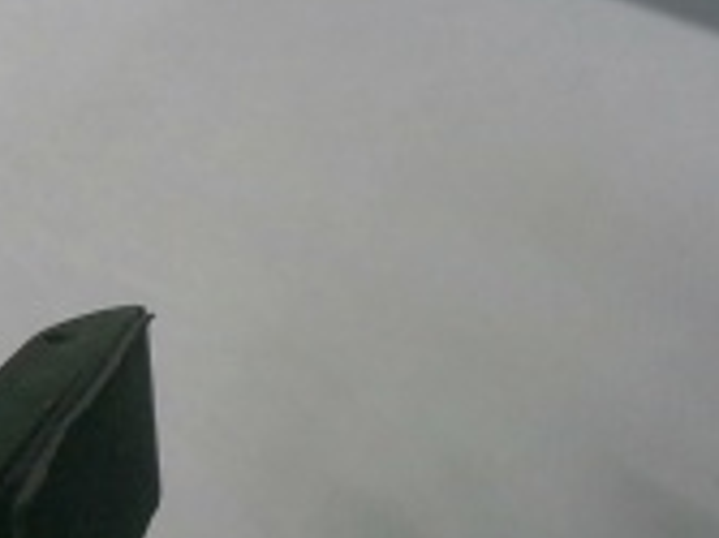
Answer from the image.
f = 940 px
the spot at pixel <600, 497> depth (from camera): 12.7 cm
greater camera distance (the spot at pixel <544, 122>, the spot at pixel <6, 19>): The spot at pixel <6, 19>
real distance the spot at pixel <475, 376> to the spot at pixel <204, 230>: 5.7 cm
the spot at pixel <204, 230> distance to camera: 16.7 cm
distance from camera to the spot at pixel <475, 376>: 14.1 cm
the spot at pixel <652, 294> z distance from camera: 14.6 cm
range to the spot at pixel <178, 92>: 19.2 cm
